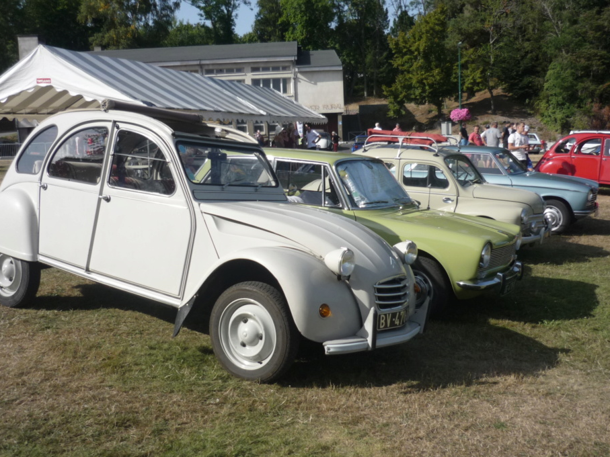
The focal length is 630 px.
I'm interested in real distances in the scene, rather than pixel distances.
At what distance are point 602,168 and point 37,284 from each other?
593 inches

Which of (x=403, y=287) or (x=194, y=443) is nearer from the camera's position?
(x=194, y=443)

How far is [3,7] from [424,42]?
131 feet

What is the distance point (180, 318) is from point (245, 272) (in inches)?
24.2

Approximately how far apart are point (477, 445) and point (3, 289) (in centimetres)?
486

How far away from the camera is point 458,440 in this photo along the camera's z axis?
3856 millimetres

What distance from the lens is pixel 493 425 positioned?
4090mm

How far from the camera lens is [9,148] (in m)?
41.6

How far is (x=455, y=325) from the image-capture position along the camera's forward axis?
21.3ft

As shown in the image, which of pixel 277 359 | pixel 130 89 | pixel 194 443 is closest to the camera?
pixel 194 443

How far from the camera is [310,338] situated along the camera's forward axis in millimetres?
4262

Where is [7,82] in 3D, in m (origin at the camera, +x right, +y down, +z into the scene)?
(-5.21, -2.56, 10.91)

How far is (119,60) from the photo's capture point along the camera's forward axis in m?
13.6

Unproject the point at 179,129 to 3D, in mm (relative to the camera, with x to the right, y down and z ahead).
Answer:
(-1204, -949, 5985)

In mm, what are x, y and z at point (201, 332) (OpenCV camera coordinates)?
(-951, 954, 5742)

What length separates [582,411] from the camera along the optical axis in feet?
14.3

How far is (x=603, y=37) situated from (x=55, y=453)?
39.7 m

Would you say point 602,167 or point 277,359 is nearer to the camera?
point 277,359

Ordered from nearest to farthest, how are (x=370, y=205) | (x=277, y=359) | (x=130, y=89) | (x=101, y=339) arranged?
1. (x=277, y=359)
2. (x=101, y=339)
3. (x=370, y=205)
4. (x=130, y=89)

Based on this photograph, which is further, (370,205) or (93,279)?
(370,205)

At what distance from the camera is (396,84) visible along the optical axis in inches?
2375

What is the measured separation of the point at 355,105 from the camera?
68.7 metres

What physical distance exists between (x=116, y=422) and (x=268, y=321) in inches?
46.5
